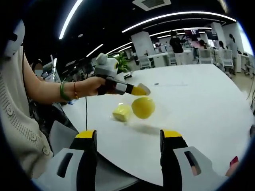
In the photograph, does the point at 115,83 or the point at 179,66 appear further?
the point at 179,66

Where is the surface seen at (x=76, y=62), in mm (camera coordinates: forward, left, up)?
(4658, 3516, 2145)

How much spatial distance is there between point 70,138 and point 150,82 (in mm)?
703

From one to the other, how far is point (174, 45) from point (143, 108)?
2.741 meters

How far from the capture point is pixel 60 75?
4136mm

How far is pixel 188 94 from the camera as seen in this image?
1.259ft

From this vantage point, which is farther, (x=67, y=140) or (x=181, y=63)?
(x=181, y=63)

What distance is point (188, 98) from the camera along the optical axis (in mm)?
357

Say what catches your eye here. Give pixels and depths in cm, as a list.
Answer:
- round yellow ball [143, 107]: 27.1 cm
- white table [199, 103]: 29.0 cm
- yellow block [121, 113]: 39.2 cm

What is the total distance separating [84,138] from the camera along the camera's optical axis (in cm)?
7.8

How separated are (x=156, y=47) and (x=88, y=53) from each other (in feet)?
14.891

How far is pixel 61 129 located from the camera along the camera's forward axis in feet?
0.992

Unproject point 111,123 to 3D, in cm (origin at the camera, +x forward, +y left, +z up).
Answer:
(41.2, 8.6, -15.0)

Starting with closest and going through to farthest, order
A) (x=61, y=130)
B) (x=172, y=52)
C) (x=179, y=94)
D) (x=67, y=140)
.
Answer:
1. (x=67, y=140)
2. (x=61, y=130)
3. (x=179, y=94)
4. (x=172, y=52)

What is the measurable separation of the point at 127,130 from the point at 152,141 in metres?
0.121

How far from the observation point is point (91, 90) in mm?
253

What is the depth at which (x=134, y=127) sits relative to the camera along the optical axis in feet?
1.101

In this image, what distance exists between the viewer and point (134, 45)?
482.4cm
